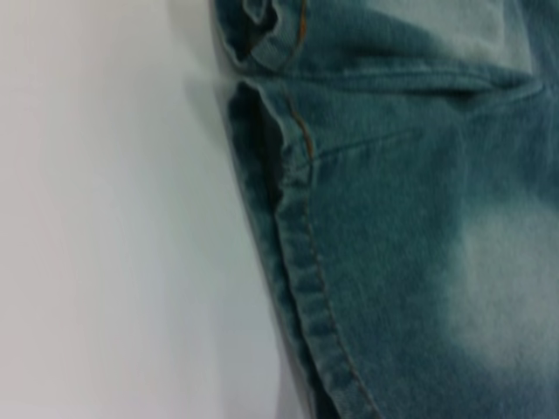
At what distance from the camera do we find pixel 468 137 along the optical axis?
0.290 m

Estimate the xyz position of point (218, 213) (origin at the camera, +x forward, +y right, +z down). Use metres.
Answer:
(0.200, -0.021, 0.000)

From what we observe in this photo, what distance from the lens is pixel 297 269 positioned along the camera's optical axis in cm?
20.5

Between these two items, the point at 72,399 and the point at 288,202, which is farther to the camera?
the point at 288,202

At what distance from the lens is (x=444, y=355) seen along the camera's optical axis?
24.2 centimetres

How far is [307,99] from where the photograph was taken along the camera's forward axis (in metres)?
0.216

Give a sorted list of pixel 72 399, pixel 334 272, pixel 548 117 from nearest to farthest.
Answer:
1. pixel 72 399
2. pixel 334 272
3. pixel 548 117

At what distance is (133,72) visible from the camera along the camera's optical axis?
0.195 meters

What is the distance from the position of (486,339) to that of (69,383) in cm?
19.5

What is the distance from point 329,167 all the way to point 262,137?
0.032 meters

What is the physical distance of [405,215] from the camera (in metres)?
0.252

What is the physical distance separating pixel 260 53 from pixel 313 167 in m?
0.050

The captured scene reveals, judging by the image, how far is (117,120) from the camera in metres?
0.186

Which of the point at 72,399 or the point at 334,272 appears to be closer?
the point at 72,399

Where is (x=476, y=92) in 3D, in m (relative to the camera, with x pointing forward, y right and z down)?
(0.289, 0.109, -0.065)

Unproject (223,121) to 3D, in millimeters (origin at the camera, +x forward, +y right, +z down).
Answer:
(212, -20, -36)

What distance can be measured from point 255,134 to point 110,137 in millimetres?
56

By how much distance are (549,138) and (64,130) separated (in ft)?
0.922

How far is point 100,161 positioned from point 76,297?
0.046 m

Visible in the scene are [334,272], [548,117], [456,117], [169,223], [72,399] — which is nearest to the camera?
[72,399]

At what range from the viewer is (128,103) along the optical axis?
0.624ft

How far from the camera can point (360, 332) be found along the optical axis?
0.707 ft

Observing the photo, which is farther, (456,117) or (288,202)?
(456,117)
